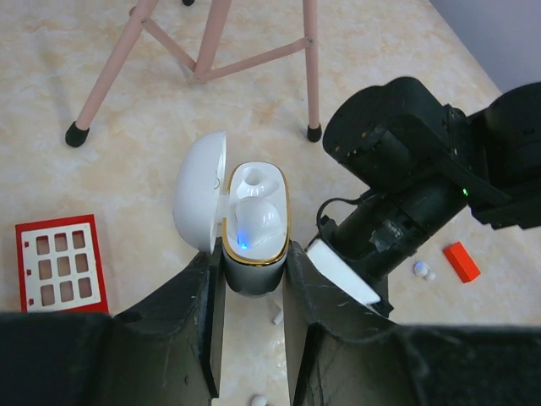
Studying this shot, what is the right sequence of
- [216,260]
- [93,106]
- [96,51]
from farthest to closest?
[96,51] → [93,106] → [216,260]

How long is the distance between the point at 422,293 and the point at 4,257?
463mm

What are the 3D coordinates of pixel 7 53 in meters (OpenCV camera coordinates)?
(-0.302, -0.171, 0.399)

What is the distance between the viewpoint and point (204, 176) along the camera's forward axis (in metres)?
0.12

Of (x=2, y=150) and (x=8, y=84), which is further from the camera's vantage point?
(x=8, y=84)

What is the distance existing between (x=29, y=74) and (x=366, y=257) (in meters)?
0.41

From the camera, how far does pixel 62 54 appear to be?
425 mm

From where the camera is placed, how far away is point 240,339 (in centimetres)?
36.3

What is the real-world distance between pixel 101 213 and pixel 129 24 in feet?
0.59

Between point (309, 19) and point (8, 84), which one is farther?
point (8, 84)

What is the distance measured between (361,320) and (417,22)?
836 mm

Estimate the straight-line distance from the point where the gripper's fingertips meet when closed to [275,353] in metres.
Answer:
0.26

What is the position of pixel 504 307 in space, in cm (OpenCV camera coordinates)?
(31.8, 14.2, 50.9)

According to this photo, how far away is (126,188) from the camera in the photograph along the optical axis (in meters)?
0.39

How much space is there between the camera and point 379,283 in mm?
299

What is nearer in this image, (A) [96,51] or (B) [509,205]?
(B) [509,205]

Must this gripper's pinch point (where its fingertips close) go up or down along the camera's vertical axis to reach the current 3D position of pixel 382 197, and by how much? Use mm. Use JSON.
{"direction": "up", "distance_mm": 23}

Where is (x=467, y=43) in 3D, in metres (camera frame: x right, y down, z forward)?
(0.441, -0.357, 0.834)

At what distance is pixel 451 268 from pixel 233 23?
0.48 metres

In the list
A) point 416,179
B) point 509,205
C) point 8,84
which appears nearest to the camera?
point 509,205

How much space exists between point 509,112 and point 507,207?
6.3 cm

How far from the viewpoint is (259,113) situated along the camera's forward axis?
49.7cm

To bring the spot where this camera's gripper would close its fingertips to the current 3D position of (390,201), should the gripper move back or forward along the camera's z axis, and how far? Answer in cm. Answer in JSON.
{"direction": "forward", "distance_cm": 13.0}

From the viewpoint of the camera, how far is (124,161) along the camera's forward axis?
39.7 centimetres

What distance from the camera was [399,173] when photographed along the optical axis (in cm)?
25.4

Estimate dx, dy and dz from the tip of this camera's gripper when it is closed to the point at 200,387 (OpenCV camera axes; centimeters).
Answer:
(-0.8, 2.2, -6.9)

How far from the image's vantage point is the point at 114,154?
39.7 centimetres
